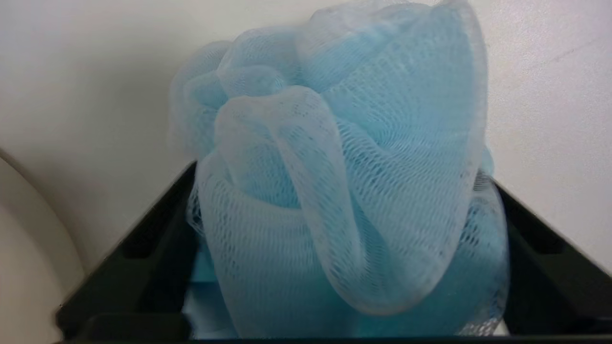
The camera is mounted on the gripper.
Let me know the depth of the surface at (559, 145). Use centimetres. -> 15.6 cm
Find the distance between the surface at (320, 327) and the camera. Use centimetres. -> 7.7 cm
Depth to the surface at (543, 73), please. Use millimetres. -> 144 mm
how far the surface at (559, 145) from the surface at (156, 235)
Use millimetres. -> 188 mm
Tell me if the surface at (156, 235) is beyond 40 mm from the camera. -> Yes
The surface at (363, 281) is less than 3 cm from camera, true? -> No
